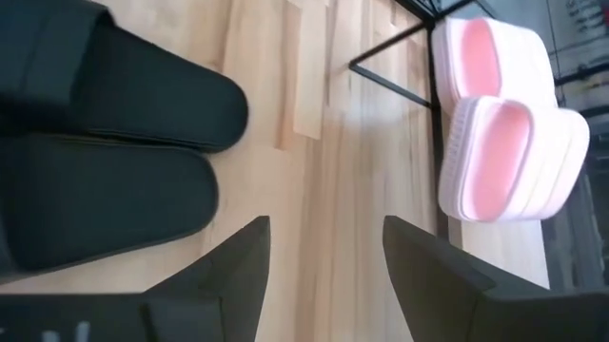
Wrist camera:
Which half of the picture (right or left) would you mask so that the black slide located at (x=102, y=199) stays visible? Right.
To make more packing room between the gripper and the black slide, which direction should the black slide be pushed, as seen from the camera, right or left? Left.
